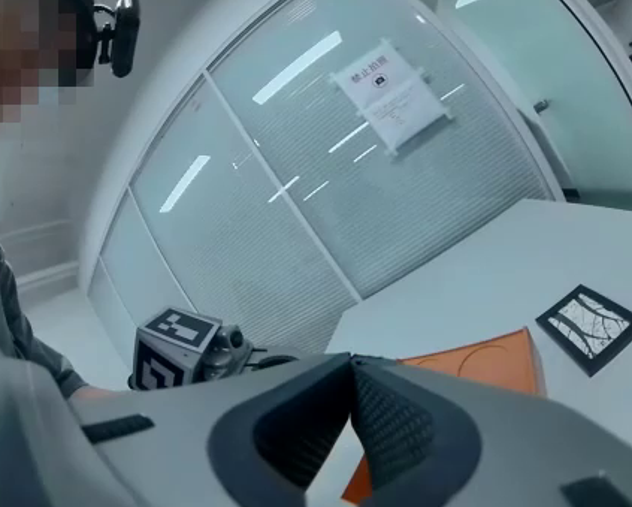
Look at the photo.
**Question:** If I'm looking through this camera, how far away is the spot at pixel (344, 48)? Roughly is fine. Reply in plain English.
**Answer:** Relative to the camera, the spot at pixel (344, 48) sits at a depth of 84 cm.

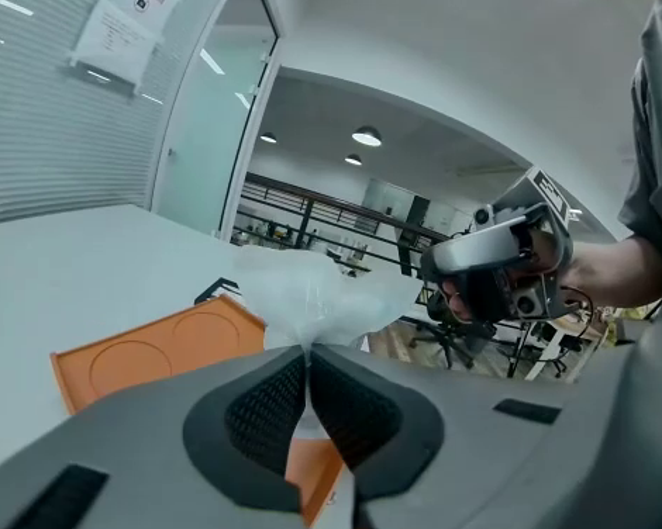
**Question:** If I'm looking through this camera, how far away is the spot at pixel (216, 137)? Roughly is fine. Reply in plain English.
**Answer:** Relative to the camera, the spot at pixel (216, 137) sits at a depth of 126 cm.

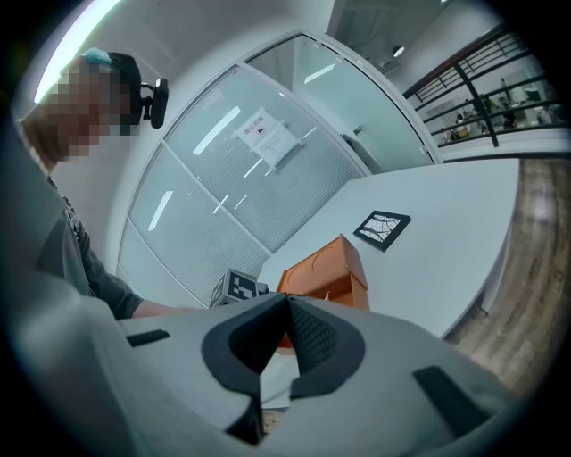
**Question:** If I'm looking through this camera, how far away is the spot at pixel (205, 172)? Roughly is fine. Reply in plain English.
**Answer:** Relative to the camera, the spot at pixel (205, 172) sits at a depth of 104 cm.

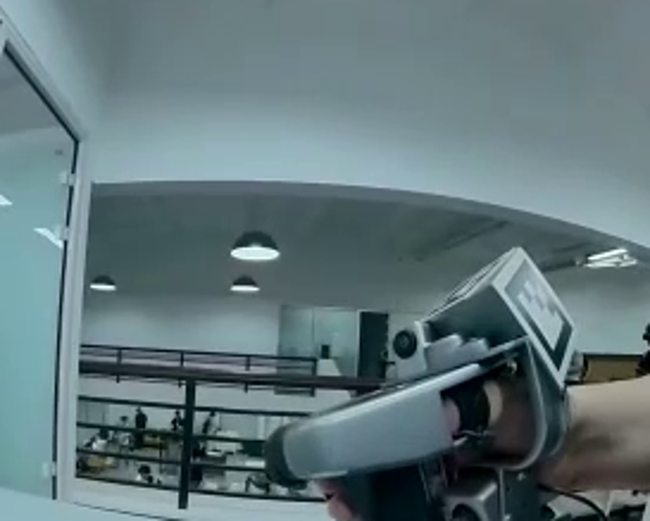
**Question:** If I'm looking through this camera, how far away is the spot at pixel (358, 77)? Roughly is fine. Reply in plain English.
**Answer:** Relative to the camera, the spot at pixel (358, 77) sits at a depth of 252 cm.

